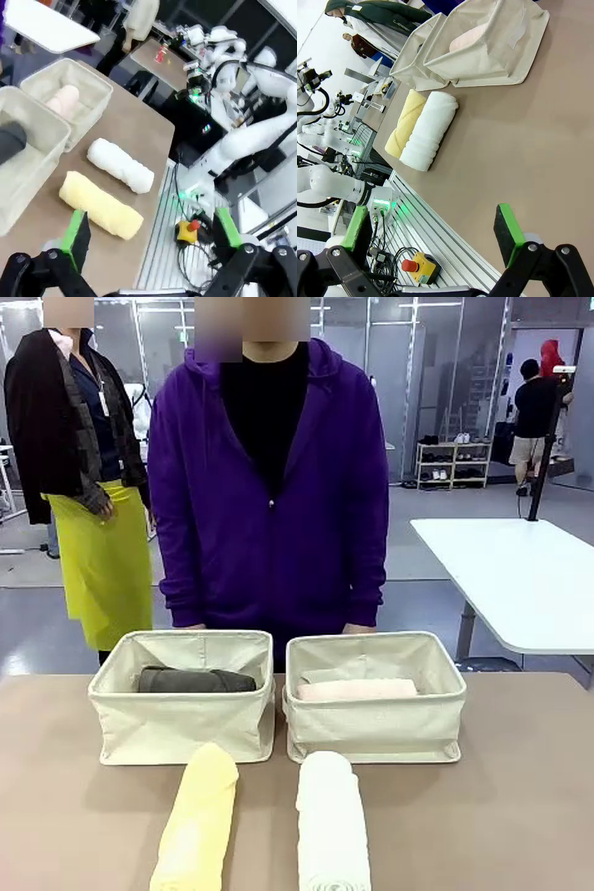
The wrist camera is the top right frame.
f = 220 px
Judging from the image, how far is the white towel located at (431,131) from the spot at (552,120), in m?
0.300 metres
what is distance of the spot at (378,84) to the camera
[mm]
2588 millimetres
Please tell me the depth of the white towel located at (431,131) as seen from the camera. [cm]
55.1 centimetres
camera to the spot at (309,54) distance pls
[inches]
167.0 inches
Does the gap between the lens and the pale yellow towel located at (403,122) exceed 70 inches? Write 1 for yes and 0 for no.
0
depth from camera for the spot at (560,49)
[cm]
36.6 centimetres
